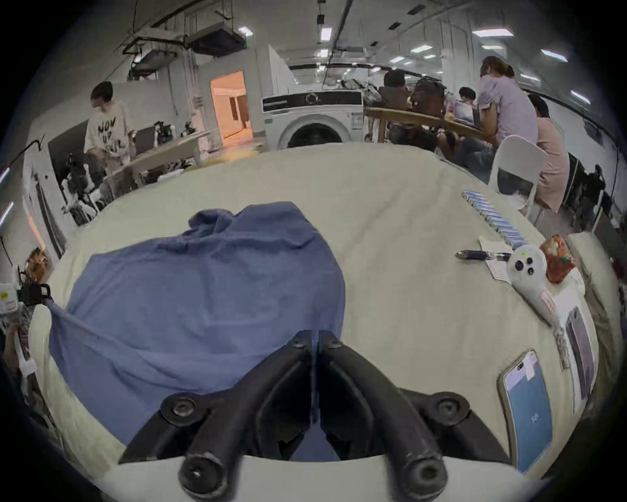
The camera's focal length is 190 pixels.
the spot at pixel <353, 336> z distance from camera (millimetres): 147
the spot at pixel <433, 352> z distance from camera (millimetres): 124
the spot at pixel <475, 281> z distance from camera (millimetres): 167
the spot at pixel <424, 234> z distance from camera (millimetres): 234
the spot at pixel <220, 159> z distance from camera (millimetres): 1423
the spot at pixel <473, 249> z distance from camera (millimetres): 203
